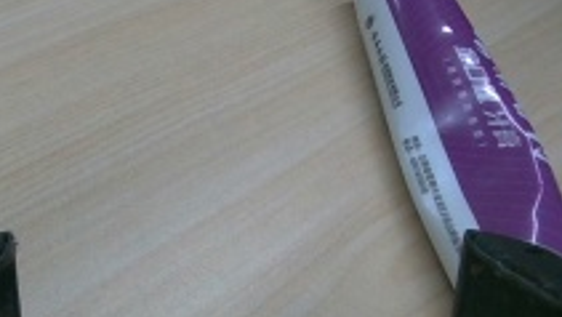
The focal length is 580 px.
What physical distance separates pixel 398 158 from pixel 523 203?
0.043m

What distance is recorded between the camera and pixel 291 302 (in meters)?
0.146

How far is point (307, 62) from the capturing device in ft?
0.685

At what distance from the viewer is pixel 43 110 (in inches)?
6.45

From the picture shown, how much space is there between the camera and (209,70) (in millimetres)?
193

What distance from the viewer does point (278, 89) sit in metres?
0.196

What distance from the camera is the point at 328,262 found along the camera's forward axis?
157 mm

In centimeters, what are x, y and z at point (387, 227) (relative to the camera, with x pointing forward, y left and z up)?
(17.0, -3.0, -2.0)

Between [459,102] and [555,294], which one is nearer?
[555,294]

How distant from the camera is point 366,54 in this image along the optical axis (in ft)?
0.721

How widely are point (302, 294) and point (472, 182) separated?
0.055 metres

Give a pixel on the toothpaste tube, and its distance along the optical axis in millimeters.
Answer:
[464,126], 173 millimeters

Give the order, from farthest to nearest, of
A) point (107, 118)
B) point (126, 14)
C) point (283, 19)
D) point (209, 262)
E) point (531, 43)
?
point (531, 43) → point (283, 19) → point (126, 14) → point (107, 118) → point (209, 262)

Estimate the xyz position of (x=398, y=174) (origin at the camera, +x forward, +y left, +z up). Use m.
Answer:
(0.185, -0.035, -0.005)

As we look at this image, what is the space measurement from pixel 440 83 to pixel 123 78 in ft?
0.313

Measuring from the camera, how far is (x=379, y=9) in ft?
0.667

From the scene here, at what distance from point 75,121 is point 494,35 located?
16.9cm

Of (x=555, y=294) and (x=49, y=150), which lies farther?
(x=49, y=150)
